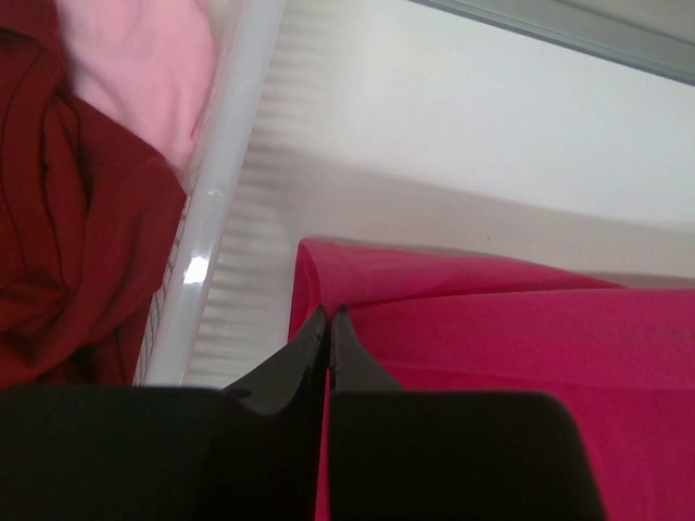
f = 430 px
- how far is it the dark red t-shirt at pixel (65, 250) to the white basket at pixel (223, 206)
[centimetres]
- About 7.3 centimetres.
- From where this photo was taken, how far away is the dark red t-shirt at pixel (65, 250)? [centimetres]
- About 17.4 centimetres.
- How far is the white basket at pixel (223, 206) from me, looking through this camera? [centimetres]
- About 15.8 centimetres.
- Camera distance of the point at (338, 326)? [centimetres]
- About 11.9 centimetres.
- Camera distance of the point at (583, 114)? [centimetres]
- About 29.8 centimetres.
- What depth does the camera see the point at (583, 73) at? [centimetres]
- About 29.6 centimetres.
- Q: distance between the point at (583, 114) and the point at (583, 73)? [centimetres]
- About 2.9 centimetres.
- What is the distance between the camera and the point at (498, 48)? [centimetres]
- About 28.3 centimetres.
